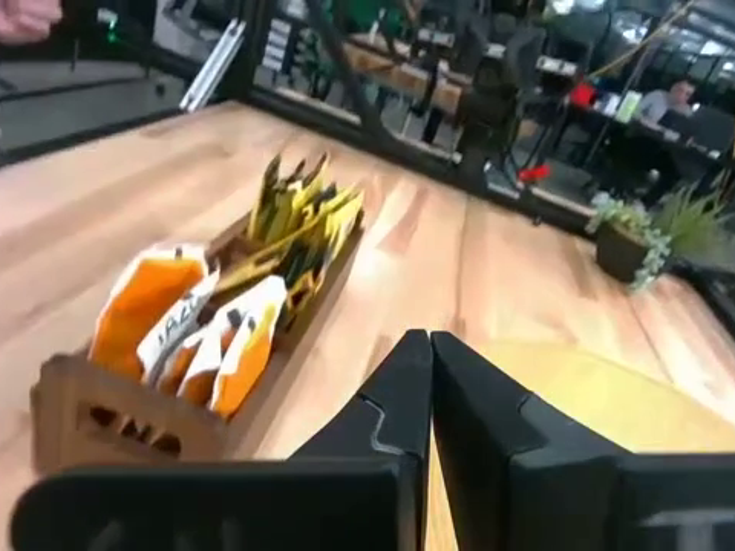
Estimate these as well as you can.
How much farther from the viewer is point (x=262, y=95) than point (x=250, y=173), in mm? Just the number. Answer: 214
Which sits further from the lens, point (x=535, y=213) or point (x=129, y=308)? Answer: point (x=535, y=213)
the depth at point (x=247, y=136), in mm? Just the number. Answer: 629
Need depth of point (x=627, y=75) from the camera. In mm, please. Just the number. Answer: 3796
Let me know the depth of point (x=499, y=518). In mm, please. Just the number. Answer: 63
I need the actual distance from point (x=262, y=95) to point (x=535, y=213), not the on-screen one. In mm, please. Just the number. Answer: 439
